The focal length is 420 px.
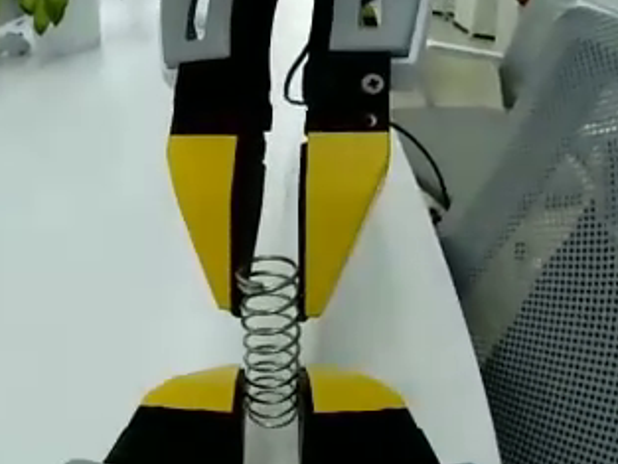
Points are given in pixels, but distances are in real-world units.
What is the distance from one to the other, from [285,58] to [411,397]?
0.52 m

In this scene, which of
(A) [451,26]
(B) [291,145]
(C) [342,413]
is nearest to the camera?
(C) [342,413]

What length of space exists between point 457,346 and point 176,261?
0.534ft

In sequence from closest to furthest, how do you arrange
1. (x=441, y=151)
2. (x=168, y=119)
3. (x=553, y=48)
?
(x=553, y=48), (x=168, y=119), (x=441, y=151)

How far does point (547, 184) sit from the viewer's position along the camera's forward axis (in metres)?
0.21

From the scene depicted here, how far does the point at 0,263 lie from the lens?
0.22m

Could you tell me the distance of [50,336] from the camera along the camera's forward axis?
0.607ft

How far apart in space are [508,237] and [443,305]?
6.1 cm

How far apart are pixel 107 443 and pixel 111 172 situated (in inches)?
9.02

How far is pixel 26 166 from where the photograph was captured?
0.32 metres

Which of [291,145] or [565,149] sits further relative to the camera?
[291,145]

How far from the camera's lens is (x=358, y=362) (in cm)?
19.1

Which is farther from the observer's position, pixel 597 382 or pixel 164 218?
pixel 164 218

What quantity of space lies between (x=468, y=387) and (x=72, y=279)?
0.22 m

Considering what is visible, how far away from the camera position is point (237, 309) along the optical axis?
0.355ft

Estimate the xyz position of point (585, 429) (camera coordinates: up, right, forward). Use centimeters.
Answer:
(-9.6, 12.7, 14.6)

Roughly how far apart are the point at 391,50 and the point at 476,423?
15.8 centimetres

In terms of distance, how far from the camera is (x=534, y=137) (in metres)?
0.21

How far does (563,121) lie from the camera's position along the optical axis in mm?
198

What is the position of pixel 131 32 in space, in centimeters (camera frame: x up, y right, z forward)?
(41.0, -37.1, 74.3)

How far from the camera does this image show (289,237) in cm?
26.0

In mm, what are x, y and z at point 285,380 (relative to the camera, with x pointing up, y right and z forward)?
(-44, -6, 117)

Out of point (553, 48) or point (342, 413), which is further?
point (553, 48)
